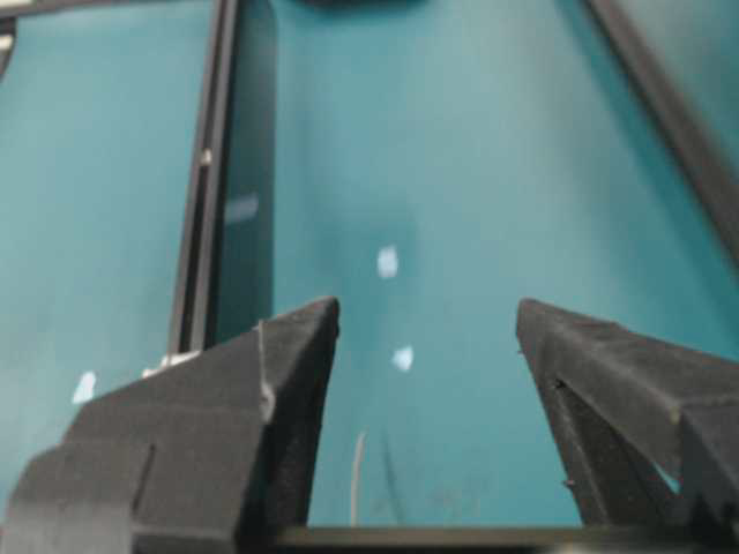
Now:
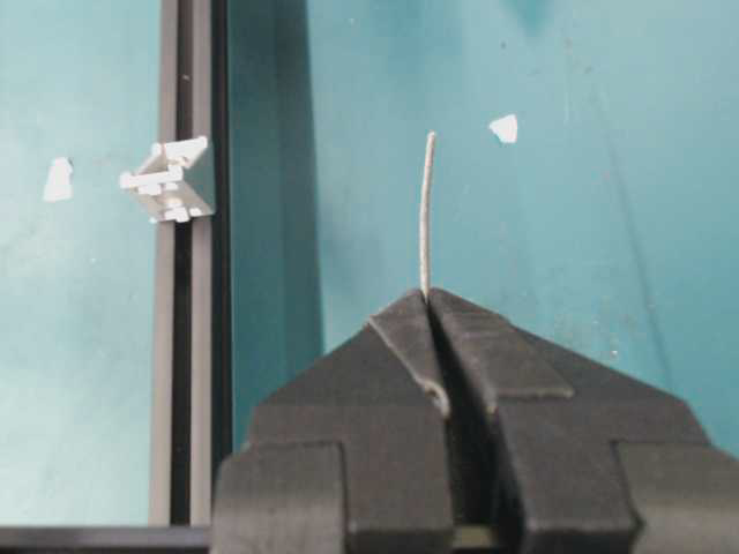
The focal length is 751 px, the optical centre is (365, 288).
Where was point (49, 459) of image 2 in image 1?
out of view
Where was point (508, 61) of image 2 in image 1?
[405, 317]
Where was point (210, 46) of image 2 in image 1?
[206, 299]
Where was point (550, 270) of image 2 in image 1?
[430, 453]
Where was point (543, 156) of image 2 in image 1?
[427, 378]
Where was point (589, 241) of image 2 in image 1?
[457, 434]
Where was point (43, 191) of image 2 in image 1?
[71, 396]
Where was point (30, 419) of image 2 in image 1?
out of view
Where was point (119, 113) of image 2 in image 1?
[134, 345]
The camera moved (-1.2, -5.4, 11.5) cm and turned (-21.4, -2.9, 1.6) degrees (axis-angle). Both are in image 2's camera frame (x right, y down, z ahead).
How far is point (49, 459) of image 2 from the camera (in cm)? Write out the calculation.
Same point in image 1: out of view, so can't triangulate
Estimated depth ≈ 27.0 cm
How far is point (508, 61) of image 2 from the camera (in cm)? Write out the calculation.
Same point in image 1: (405, 317)
Lens distortion: small
Corrected for the turn = (405, 317) rotated by (21.4, 2.9, -1.6) degrees = (444, 24)
Parallax in x = 444 - 508 = -64 px
Pixels from centre = 444 - 365 = 79 px
Depth = (focal length · move right - pixels from centre · move ahead) / parallax = (751 · (-1.2) - 79 · 11.5) / (-64) = (-901.2 - 908.5) / (-64) = -1809.7 / (-64) = 28.3 cm
